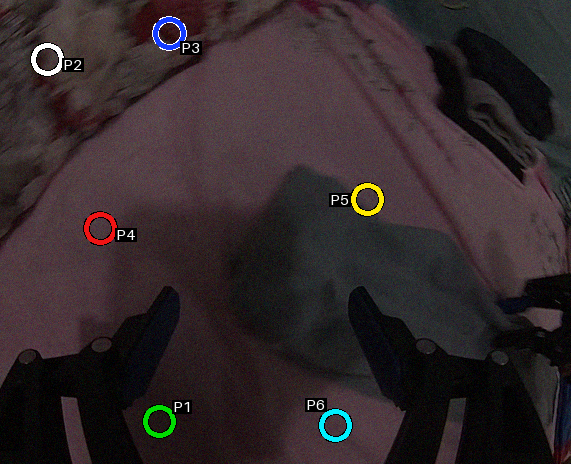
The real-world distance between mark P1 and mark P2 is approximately 18.6 centimetres.
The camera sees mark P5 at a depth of 23.0 centimetres.
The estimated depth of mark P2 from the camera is 7.8 centimetres.
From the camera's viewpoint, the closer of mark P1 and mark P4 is mark P1.
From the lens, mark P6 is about 13.8 centimetres away.
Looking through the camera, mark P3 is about 14.9 centimetres away.
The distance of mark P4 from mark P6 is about 18.0 centimetres.
